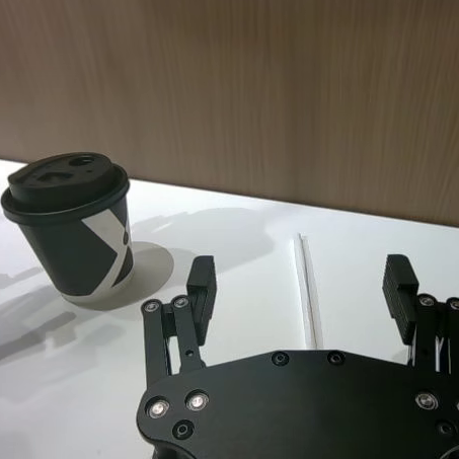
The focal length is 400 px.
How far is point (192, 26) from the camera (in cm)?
40.0
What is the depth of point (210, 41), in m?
0.400
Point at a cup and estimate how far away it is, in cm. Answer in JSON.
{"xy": [64, 200], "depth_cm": 27.6}
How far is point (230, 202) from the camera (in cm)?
46.4
